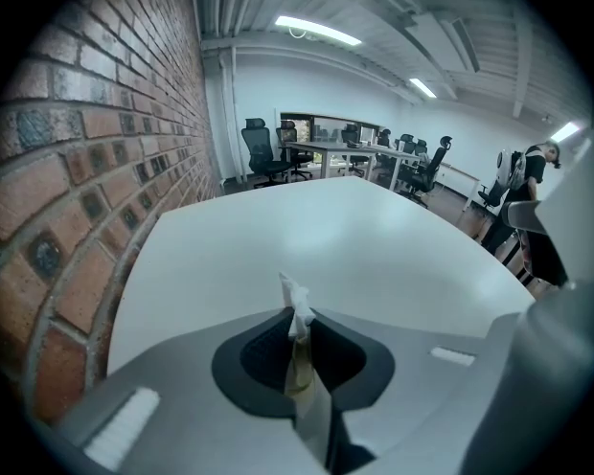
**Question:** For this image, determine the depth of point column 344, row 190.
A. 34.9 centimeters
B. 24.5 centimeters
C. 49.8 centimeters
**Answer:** A

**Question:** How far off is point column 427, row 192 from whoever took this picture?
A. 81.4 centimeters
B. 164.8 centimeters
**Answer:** B

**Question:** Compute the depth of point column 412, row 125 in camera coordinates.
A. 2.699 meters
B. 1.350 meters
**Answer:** A

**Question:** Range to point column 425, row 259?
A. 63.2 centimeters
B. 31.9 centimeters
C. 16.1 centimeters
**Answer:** C

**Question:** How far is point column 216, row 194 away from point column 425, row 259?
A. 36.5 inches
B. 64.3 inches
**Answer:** B

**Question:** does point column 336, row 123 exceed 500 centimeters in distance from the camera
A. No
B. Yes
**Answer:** A

